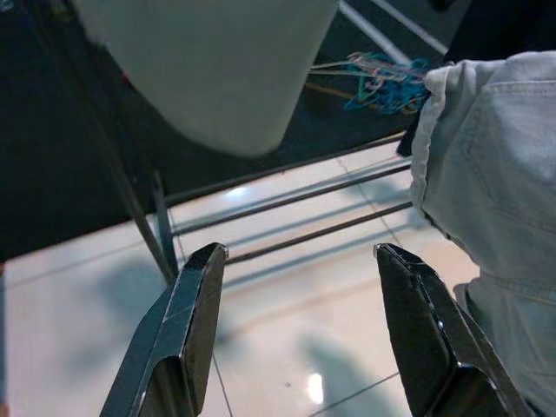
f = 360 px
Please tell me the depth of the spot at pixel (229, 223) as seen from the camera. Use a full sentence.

The distance between the lens and the spot at pixel (229, 223) is 98.6 centimetres.

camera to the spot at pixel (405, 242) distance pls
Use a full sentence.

The range from the camera to the spot at pixel (405, 242) is 95.0 centimetres.

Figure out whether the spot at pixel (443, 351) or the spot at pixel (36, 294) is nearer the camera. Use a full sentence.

Of the spot at pixel (36, 294) and the spot at pixel (443, 351), the shallower in depth is the spot at pixel (443, 351).

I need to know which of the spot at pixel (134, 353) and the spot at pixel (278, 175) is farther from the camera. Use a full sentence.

Of the pair the spot at pixel (134, 353) and the spot at pixel (278, 175), the one farther out is the spot at pixel (278, 175).

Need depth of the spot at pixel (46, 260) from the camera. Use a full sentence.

Relative to the camera, the spot at pixel (46, 260) sits at a depth of 92.2 centimetres.

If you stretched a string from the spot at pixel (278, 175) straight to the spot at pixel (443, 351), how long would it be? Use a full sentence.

From the spot at pixel (278, 175) to the spot at pixel (443, 351) it is 103.6 centimetres.

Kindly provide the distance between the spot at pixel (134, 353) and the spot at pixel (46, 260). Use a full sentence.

The Euclidean distance from the spot at pixel (134, 353) to the spot at pixel (46, 260) measures 104.3 centimetres.

